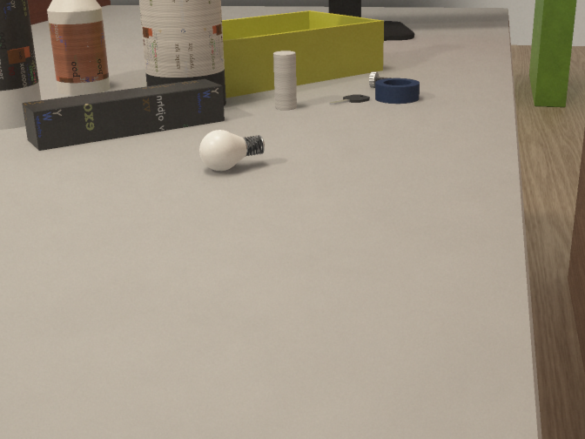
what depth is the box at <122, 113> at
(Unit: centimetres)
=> 77.7 cm
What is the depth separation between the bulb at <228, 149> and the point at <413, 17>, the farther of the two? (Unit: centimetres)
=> 92.2 cm
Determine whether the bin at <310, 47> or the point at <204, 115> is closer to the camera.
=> the point at <204, 115>
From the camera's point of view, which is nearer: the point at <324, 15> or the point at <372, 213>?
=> the point at <372, 213>
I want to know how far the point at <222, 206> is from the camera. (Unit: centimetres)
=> 59.6 cm
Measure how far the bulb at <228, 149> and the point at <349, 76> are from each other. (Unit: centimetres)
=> 42.6 cm
